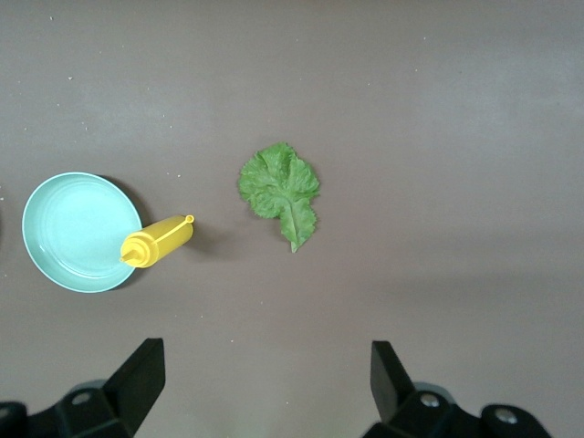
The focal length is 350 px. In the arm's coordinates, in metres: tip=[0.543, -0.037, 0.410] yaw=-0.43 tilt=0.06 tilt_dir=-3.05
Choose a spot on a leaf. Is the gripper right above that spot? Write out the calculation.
Leaf: at (278, 182)
Going straight down, the gripper lands at: (297, 222)
Offset right in the picture ~ -0.028 m
Offset up in the picture ~ 0.062 m
Picture right, in the arm's axes = (cos(yaw), sin(yaw)) = (cos(-0.43), sin(-0.43)) = (0.909, -0.417)
Picture up, in the arm's axes = (-sin(yaw), cos(yaw)) = (0.417, 0.909)
Move = offset right * picture right + offset up * picture up = -0.028 * (0.909, -0.417) + 0.062 * (0.417, 0.909) = (0.000, 0.068) m
Goal = tip + move = (0.543, -0.037) + (0.000, 0.068) = (0.543, 0.031) m
Distance to move = sqrt(0.000**2 + 0.068**2) = 0.068 m
Lined up (within 0.02 m)? 0.068 >= 0.02, so no
